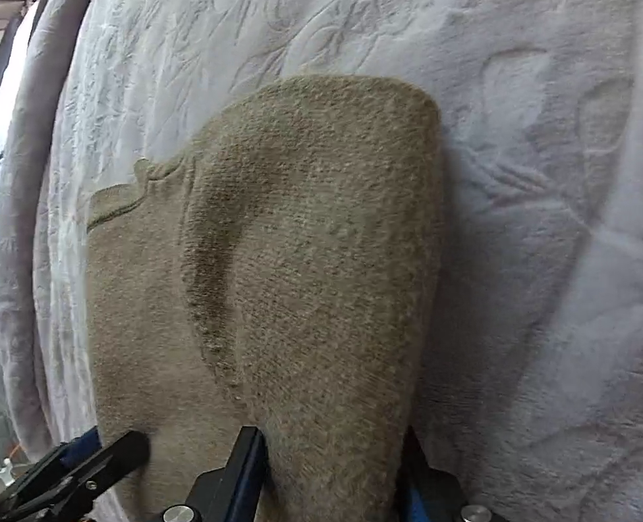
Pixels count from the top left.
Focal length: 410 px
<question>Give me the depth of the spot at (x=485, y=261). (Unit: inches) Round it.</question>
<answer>4 in.</answer>
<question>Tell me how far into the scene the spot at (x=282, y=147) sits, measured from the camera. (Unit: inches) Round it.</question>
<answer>4 in.</answer>
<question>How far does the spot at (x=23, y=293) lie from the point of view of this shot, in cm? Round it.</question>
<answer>48 cm.</answer>
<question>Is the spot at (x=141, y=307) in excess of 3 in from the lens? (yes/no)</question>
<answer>Yes.</answer>
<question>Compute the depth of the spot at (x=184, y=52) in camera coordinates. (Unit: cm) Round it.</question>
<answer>24 cm.</answer>
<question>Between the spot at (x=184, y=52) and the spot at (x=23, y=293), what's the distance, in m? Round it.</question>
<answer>0.46 m.</answer>
